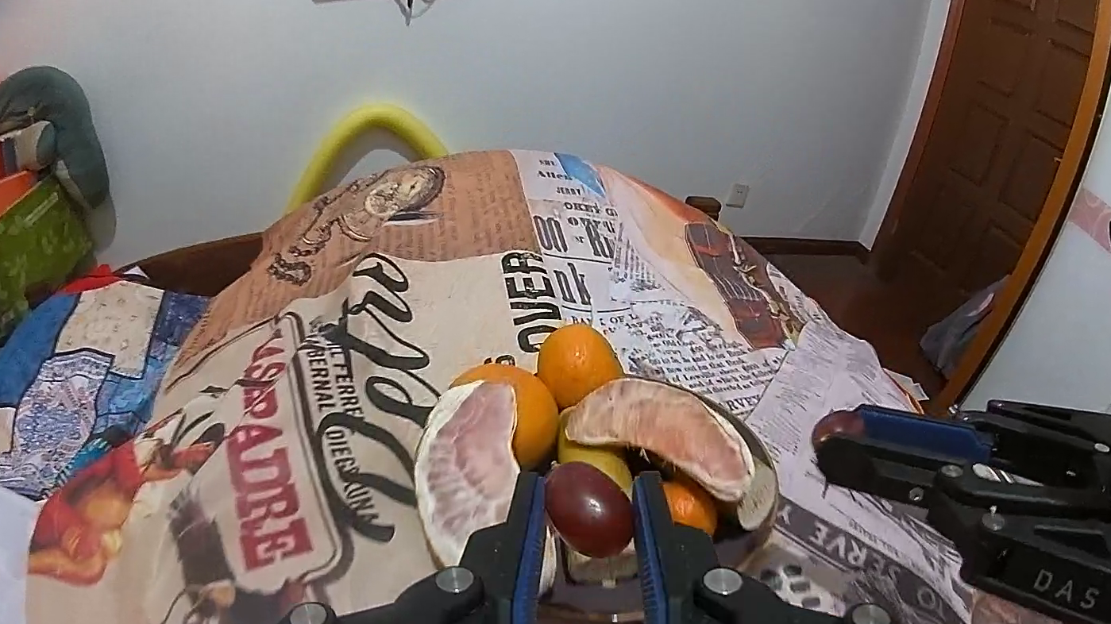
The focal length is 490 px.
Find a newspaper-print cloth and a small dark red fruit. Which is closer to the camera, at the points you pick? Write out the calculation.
Newspaper-print cloth: at (267, 491), depth ≈ 21.7 cm
Small dark red fruit: at (589, 510), depth ≈ 11.5 cm
Depths: 11.5 < 21.7
Closer to the camera: small dark red fruit
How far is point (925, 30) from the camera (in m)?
1.389
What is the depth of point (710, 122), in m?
1.471
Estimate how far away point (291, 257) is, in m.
0.445
